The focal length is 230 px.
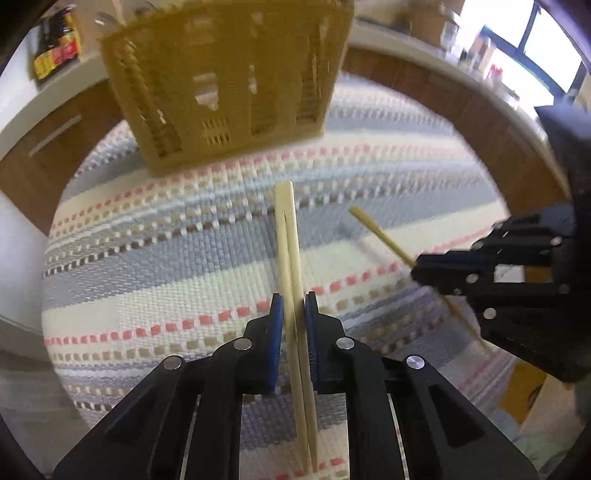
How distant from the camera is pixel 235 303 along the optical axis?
144mm

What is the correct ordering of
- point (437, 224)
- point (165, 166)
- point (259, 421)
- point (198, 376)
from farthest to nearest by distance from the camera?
1. point (437, 224)
2. point (165, 166)
3. point (259, 421)
4. point (198, 376)

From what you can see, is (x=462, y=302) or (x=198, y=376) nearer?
(x=198, y=376)

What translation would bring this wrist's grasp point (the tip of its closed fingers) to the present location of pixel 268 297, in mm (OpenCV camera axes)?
(-18, 0, 18)

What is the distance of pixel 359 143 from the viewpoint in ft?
0.751

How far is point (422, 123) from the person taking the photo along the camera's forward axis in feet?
0.923

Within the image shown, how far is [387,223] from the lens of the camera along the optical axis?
7.36 inches

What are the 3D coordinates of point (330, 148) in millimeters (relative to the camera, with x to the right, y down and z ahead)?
(36, -99, 218)

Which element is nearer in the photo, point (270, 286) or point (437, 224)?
point (270, 286)

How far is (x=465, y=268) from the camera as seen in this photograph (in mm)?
112

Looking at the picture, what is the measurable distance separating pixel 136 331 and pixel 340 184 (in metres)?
0.206

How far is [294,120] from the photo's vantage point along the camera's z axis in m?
0.189

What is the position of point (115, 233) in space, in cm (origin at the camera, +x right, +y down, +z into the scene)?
(-15.6, -1.0, 15.2)

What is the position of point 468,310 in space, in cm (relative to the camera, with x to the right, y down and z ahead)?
(16.1, 6.1, 16.0)

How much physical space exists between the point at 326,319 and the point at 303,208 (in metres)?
0.104

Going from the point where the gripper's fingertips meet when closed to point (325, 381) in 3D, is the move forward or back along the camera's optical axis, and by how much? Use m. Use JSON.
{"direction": "back", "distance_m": 0.064}

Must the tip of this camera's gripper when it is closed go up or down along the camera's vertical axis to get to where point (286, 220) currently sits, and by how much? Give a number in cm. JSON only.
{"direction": "up", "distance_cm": 5.2}

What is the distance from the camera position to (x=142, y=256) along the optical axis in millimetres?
148

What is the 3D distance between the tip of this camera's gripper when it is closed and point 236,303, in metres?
0.041

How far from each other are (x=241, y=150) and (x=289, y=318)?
154mm

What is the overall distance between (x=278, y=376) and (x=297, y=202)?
0.132 meters

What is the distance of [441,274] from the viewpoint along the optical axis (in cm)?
12.7

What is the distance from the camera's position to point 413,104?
1.020 ft

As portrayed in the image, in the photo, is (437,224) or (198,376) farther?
(437,224)

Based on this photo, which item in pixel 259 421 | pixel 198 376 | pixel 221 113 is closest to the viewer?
pixel 198 376

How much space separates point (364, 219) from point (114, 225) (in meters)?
0.217

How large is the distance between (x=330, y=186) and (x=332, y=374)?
0.161 meters
